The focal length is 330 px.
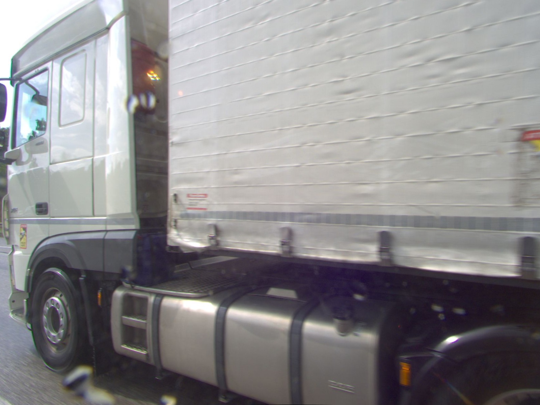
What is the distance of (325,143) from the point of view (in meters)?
1.56

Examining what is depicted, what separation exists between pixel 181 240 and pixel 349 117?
170cm

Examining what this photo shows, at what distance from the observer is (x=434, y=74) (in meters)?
1.32

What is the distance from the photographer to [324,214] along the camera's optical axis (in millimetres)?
1729

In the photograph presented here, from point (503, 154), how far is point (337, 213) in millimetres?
719

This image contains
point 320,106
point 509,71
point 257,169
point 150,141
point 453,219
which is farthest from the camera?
point 150,141

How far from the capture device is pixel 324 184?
1.60 meters

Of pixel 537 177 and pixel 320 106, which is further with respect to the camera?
pixel 320 106

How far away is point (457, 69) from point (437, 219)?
56cm

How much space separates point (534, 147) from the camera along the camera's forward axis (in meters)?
1.11

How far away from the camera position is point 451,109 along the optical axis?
1.25 m

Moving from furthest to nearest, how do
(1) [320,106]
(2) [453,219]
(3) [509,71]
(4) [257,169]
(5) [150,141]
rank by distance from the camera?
(5) [150,141], (4) [257,169], (1) [320,106], (2) [453,219], (3) [509,71]

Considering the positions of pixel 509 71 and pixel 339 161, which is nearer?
pixel 509 71

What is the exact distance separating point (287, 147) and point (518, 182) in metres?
1.05

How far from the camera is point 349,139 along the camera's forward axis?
1536mm

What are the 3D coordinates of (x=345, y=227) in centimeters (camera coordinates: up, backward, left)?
(-11, -150, -34)

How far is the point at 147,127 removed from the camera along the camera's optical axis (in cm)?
248

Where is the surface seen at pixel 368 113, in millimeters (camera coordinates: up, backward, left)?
(384, -1475, -442)

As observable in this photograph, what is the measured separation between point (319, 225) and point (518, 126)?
3.04ft

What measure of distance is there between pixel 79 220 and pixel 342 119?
2.69m

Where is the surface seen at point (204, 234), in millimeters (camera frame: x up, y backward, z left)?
(-199, -2151, 420)

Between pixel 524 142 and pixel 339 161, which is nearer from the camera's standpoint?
pixel 524 142

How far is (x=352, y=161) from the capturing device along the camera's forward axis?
4.84 feet
